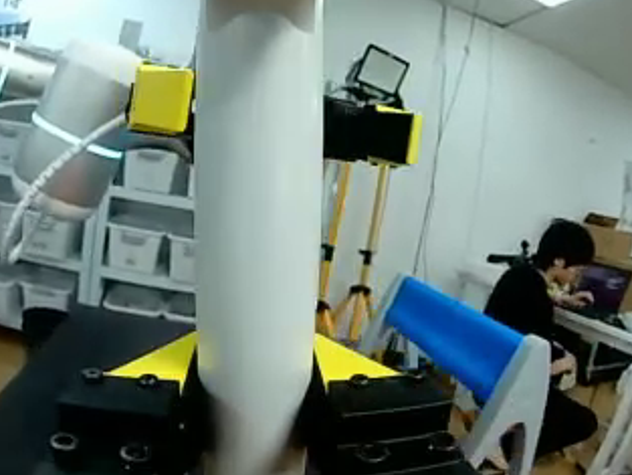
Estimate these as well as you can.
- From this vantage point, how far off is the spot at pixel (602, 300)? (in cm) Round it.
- Depth: 183cm.
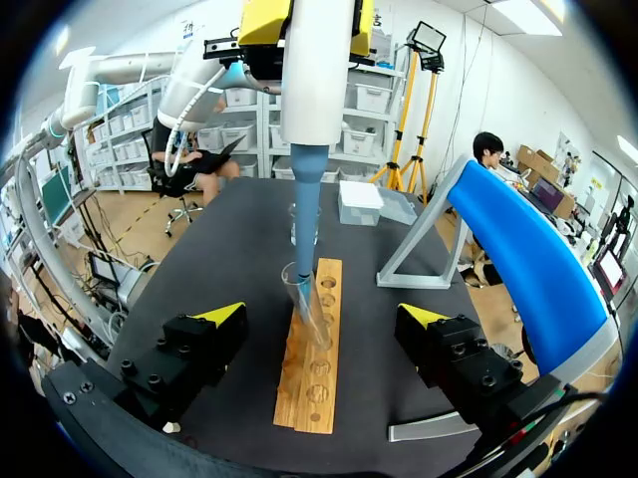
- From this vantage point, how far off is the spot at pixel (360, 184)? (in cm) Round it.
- Depth: 59cm.
